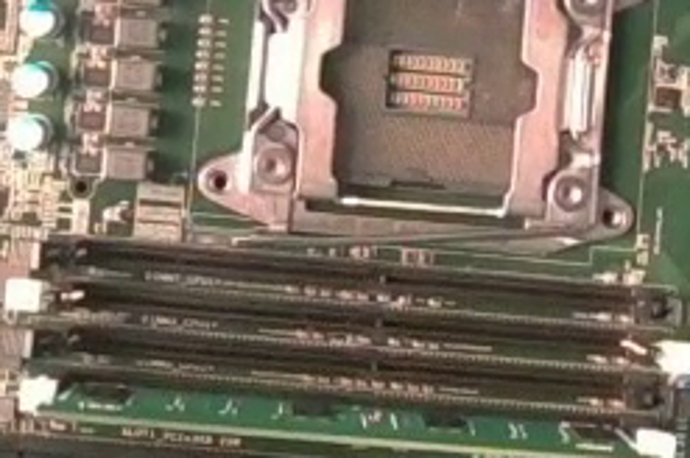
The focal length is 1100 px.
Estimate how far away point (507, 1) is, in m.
0.264
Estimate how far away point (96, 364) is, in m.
0.259
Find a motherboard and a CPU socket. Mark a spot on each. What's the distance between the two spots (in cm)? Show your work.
Motherboard: pixel (336, 85), depth ~ 26.2 cm
CPU socket: pixel (431, 57), depth ~ 26.3 cm
Offset across the image ~ 2.4 cm
Depth offset = 26.3 - 26.2 = 0.1 cm
Straight-line distance = sqrt(offset across the image**2 + depth offset**2) = sqrt(2.4**2 + 0.1**2) = 2.4 cm
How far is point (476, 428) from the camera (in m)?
0.250
